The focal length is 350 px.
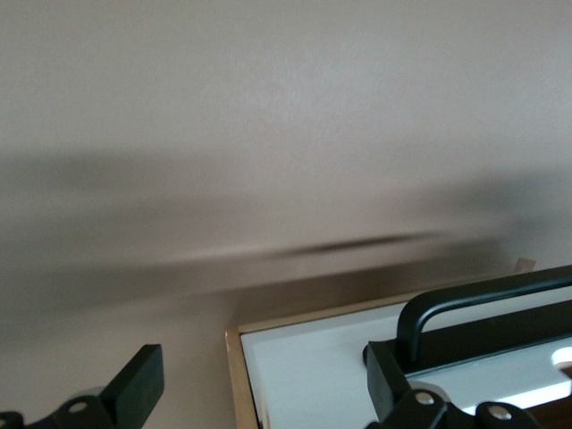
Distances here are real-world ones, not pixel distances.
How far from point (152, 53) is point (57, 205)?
134 millimetres

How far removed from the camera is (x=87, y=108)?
0.250 metres

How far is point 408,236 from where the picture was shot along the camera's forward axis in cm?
35.1

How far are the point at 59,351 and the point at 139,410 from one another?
0.693 ft

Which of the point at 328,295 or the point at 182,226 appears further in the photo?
the point at 328,295

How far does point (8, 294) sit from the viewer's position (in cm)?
26.4

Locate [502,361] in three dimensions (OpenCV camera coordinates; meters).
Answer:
(0.112, 0.075, 0.180)

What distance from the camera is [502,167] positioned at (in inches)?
14.33

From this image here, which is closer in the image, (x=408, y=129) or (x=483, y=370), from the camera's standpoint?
(x=483, y=370)

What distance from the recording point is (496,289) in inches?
7.39

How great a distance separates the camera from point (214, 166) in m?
0.284

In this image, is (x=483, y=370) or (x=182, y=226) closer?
(x=483, y=370)

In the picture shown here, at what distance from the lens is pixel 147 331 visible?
0.301 m

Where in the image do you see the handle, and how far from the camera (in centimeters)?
(482, 299), 18.3 centimeters

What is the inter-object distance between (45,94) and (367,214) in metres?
0.276

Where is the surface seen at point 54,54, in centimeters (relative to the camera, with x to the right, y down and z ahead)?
(-16.2, -11.3, 23.7)

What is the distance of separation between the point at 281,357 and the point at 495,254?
0.311m

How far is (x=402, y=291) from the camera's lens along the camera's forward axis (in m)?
0.366
